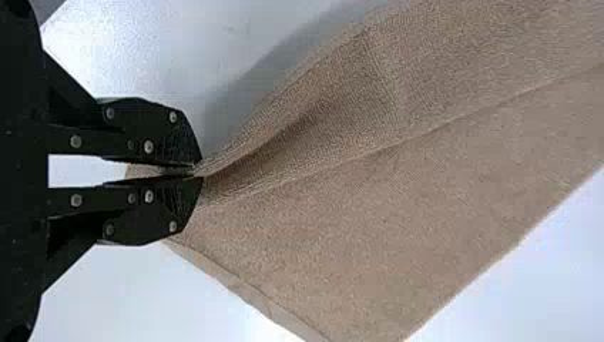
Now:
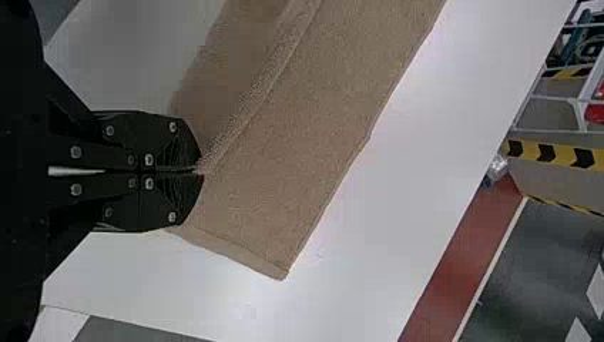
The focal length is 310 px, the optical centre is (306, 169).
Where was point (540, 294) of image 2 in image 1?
out of view
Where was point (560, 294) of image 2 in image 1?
out of view
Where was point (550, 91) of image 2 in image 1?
out of view
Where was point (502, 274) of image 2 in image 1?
out of view
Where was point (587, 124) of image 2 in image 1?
out of view
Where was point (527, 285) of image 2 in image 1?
out of view
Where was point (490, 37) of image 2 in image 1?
out of view
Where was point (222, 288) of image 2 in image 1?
out of view
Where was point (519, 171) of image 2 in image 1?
out of view
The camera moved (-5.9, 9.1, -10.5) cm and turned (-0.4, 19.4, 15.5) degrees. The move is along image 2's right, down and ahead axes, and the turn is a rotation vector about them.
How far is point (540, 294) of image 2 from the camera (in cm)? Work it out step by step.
In image 1: out of view, so can't triangulate
Estimated depth ~ 365.6 cm
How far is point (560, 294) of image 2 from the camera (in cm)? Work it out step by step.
In image 1: out of view, so can't triangulate
Estimated depth ~ 417.8 cm
